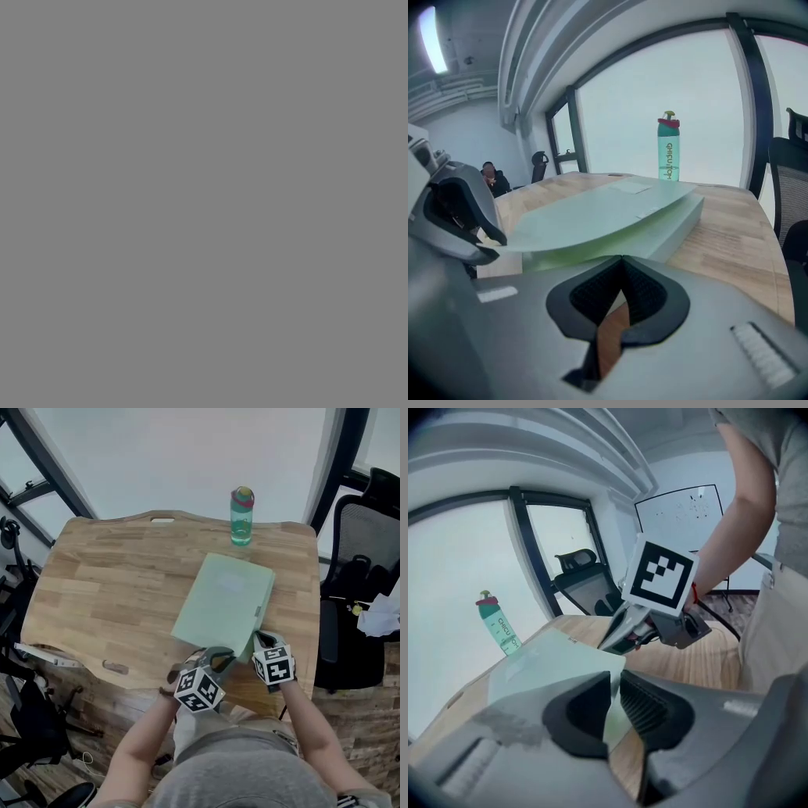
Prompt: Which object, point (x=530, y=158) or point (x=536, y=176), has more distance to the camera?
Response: Point (x=530, y=158)

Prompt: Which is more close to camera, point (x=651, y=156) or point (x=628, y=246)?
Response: Point (x=628, y=246)

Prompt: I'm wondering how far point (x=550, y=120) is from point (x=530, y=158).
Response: 945 mm

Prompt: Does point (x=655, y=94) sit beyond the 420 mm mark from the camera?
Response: Yes

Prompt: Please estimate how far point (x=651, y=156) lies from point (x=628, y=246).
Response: 870 mm

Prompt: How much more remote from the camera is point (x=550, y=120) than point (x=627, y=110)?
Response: 952 mm

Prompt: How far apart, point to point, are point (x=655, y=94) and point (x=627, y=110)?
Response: 270 mm

